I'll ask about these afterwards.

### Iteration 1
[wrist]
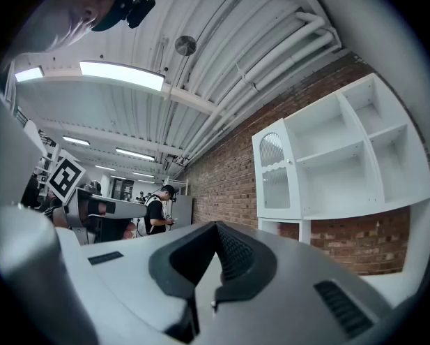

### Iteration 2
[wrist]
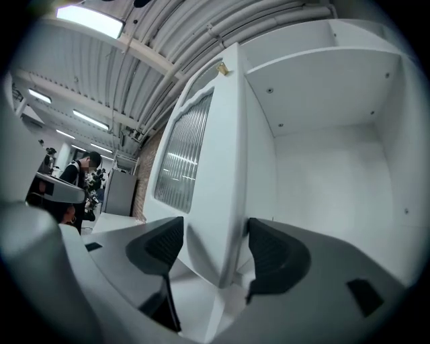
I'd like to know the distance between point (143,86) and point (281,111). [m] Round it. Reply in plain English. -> 2.2 meters or so.
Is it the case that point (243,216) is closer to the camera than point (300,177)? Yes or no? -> yes
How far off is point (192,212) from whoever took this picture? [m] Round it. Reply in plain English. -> I'd estimate 0.1 meters.
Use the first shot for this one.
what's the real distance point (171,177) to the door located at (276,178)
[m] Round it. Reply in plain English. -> 4.8 meters or so.
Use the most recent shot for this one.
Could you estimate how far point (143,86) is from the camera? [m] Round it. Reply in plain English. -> Close to 1.2 meters.
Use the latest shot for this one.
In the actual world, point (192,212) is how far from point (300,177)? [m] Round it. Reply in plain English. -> About 0.3 meters.
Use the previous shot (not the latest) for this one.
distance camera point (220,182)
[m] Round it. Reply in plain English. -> Maybe 1.7 meters.
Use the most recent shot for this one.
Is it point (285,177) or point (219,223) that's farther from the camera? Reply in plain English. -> Point (285,177) is the farther one.
